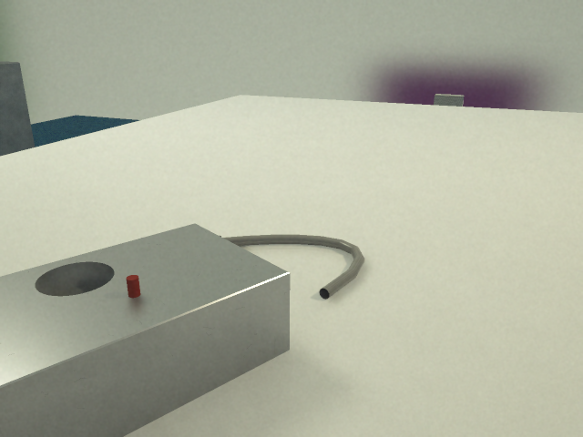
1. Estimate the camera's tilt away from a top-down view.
approximately 69 deg
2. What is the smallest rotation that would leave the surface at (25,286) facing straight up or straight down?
approximately 0 deg
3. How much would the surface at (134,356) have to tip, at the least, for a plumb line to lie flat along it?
approximately 0 deg
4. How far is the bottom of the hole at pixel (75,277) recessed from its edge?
approximately 0.4 in
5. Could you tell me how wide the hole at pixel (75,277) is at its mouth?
approximately 1.2 in
